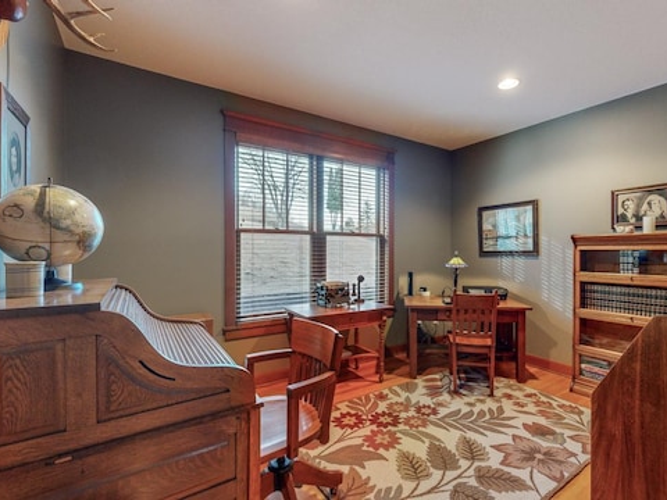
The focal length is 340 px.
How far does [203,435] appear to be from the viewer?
97cm

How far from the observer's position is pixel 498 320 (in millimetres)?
3310

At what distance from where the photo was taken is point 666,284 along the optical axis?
2.41 metres

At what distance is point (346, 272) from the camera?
12.6 ft

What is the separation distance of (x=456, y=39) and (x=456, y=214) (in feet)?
8.46

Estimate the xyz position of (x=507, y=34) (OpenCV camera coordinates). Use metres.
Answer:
(1.12, -1.38, 2.09)

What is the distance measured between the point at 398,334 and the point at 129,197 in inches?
120

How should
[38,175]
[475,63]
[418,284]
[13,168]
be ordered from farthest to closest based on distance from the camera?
[418,284] → [475,63] → [38,175] → [13,168]

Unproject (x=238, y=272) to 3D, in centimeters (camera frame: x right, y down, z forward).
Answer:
(-85, 21, 324)

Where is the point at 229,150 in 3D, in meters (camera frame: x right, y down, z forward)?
(-0.90, -0.89, 3.15)

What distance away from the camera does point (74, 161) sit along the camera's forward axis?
8.60 feet

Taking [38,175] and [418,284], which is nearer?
[38,175]

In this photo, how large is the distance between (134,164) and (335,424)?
8.19 feet

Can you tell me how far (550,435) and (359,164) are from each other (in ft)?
9.86

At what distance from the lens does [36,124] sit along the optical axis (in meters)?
1.91

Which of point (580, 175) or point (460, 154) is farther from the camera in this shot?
point (460, 154)

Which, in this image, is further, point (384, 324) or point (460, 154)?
point (460, 154)

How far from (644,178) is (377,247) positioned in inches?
102

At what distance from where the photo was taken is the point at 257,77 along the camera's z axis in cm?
283

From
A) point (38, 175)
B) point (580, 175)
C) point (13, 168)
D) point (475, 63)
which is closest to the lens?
point (13, 168)

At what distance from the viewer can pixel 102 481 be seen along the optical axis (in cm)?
85

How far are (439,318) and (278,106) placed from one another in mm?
2624

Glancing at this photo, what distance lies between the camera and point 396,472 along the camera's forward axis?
1935mm
